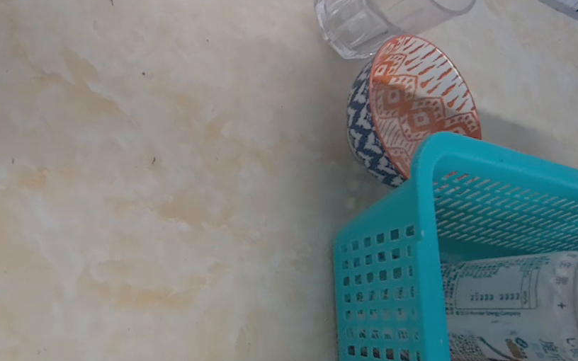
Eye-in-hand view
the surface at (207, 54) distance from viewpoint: 33.4 cm
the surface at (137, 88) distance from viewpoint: 29.3 cm
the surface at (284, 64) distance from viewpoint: 37.9 cm
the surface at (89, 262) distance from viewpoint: 25.2 cm
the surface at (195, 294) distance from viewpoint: 29.2 cm
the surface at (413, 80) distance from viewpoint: 40.6 cm
